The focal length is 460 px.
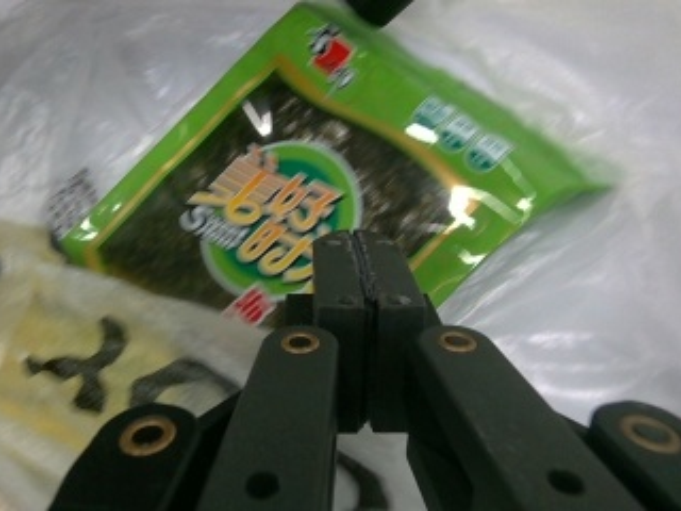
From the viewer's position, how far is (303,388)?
62 millimetres

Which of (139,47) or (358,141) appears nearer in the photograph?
(358,141)

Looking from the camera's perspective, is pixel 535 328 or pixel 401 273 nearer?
pixel 401 273

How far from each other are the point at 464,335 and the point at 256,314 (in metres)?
0.071

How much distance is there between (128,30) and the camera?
0.211m

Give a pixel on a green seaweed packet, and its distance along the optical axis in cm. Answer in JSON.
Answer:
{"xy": [322, 182], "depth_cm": 14.0}

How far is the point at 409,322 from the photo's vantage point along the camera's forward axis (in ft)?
0.257

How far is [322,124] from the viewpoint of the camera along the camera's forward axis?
0.145 meters

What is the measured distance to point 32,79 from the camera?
21.4 cm

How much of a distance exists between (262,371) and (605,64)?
14.5 centimetres

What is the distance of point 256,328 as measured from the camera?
12.0cm

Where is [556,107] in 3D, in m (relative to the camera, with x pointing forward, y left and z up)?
(0.145, -0.067, 0.046)

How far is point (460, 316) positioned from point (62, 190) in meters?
0.155

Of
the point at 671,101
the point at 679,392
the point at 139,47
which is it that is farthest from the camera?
the point at 139,47

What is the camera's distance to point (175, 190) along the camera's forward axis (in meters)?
0.152

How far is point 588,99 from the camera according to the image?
5.64 inches

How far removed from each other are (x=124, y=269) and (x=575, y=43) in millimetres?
163

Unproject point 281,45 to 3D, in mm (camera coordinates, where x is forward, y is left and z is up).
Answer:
(155, 20, 71)
